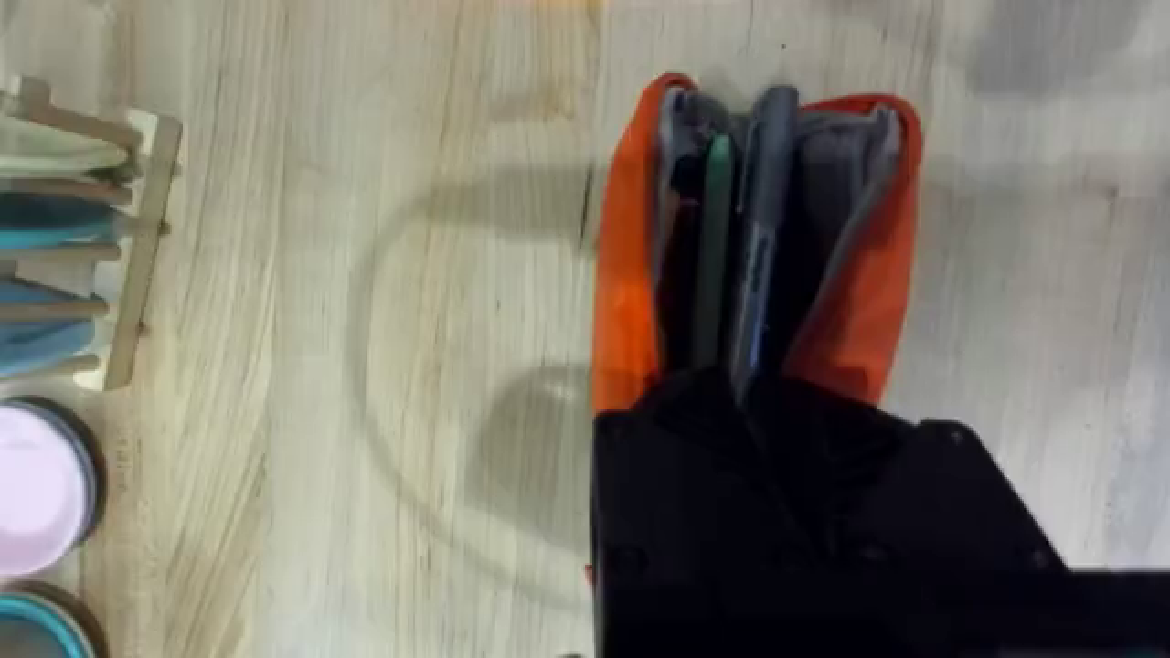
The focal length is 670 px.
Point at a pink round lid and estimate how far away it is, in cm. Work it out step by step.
Location: (42, 472)
Opposite edges: (44, 419), (44, 567)
Apparent size = 567 − 419 = 148 px
Actual size ≈ 6.9 cm
Distance from the camera = focal length × actual size / apparent size = 670 × 6.9 / 148 = 31.2 cm
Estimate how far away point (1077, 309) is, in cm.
27.0
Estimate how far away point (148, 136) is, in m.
0.29
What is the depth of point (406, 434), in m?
0.30
